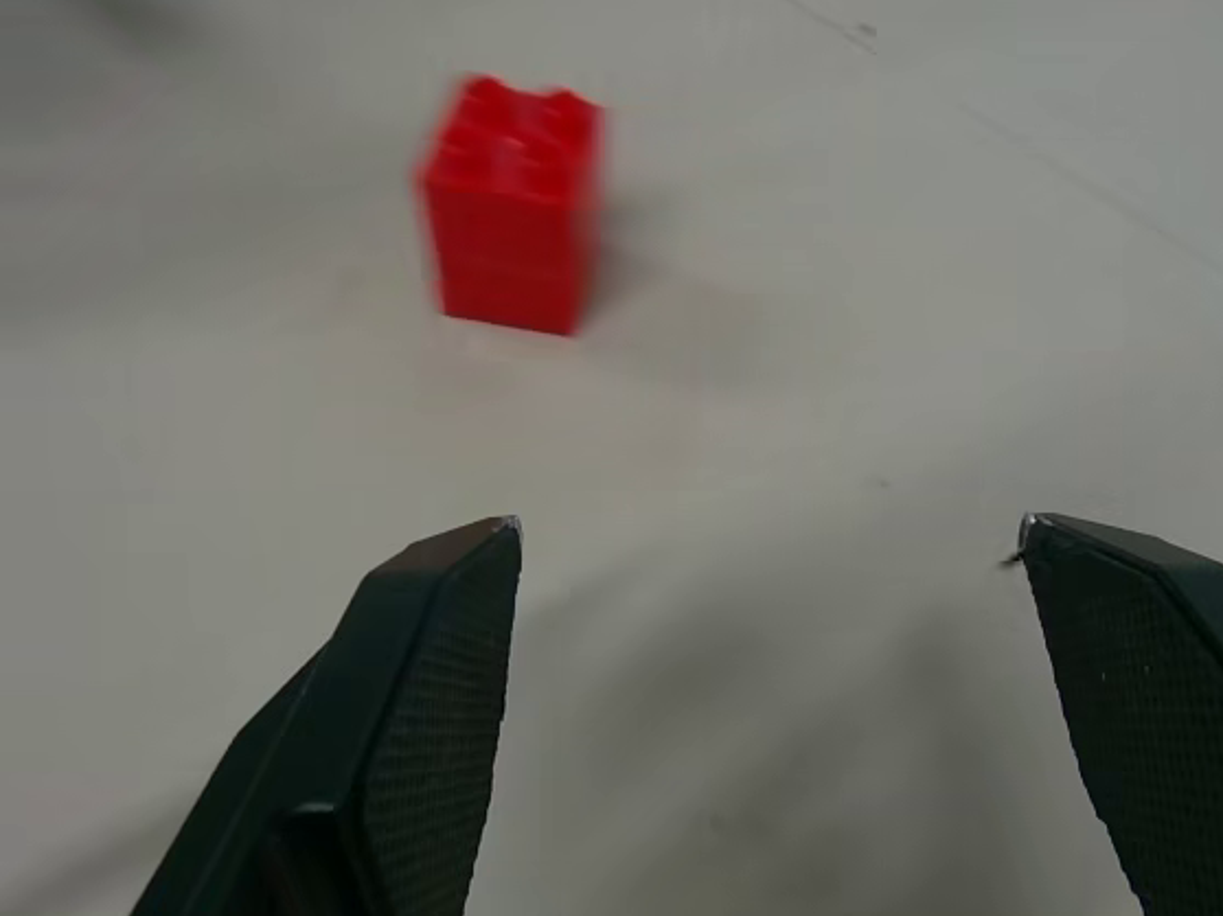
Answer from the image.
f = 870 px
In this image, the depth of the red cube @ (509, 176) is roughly 16 cm.
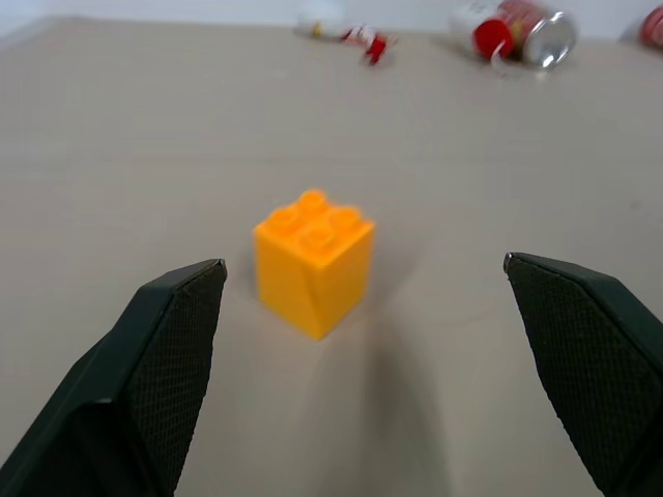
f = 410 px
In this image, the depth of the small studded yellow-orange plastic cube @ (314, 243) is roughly 14 cm.
